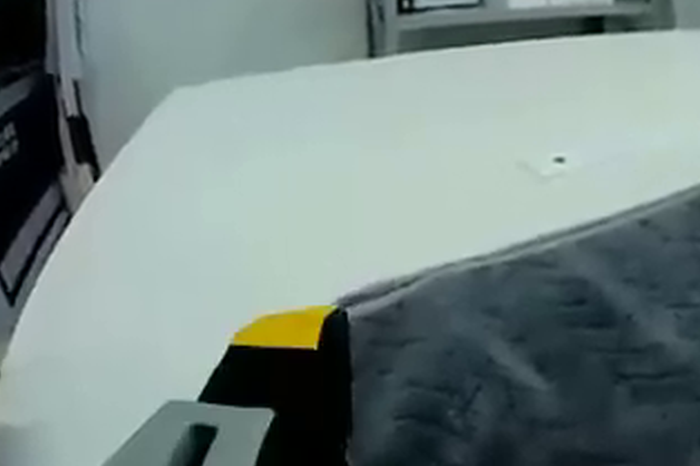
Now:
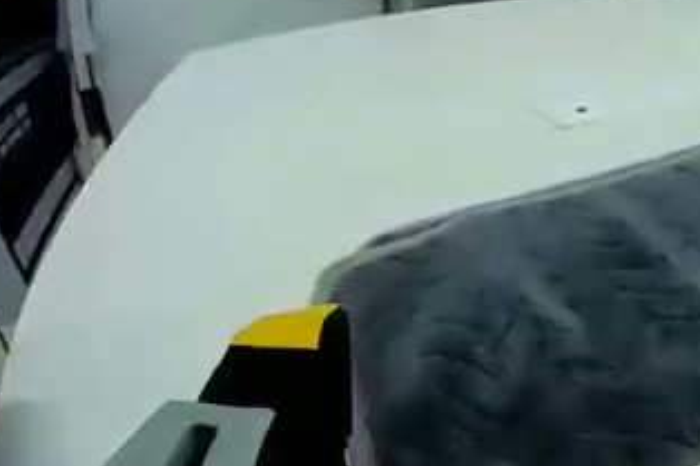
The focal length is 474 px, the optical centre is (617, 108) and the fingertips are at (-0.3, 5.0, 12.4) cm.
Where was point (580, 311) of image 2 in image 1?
[547, 371]
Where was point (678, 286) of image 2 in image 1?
[645, 344]
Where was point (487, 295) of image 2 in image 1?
[455, 357]
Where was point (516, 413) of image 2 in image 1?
out of view
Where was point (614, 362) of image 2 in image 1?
[582, 422]
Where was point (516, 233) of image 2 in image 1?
[481, 293]
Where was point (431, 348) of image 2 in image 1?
[402, 411]
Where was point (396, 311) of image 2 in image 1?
[368, 371]
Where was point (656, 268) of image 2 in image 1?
[622, 327]
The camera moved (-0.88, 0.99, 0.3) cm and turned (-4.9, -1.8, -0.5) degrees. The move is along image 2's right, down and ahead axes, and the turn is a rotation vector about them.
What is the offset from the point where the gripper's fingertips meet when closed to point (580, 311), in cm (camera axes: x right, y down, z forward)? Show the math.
Match in image 1: (547, 371)
Lens distortion: too large to triangulate
Depth ≈ 17.8 cm
Right of the camera ≈ -1.5 cm
Down from the camera ≈ 8.1 cm
From the fingertips = (right, down, depth) - fingertips = (-1.5, 8.1, 17.8) - (-0.3, 5.0, 12.4) = (-1.2, 3.1, 5.4) cm
Between the fingers? no
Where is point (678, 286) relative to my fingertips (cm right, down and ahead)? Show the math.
Match in image 1: (645, 344)
Lens distortion: too large to triangulate
Depth ≈ 19.6 cm
Right of the camera ≈ 2.7 cm
Down from the camera ≈ 7.8 cm
From the fingertips = (right, down, depth) - fingertips = (2.7, 7.8, 19.6) - (-0.3, 5.0, 12.4) = (3.0, 2.8, 7.2) cm
Between the fingers? no
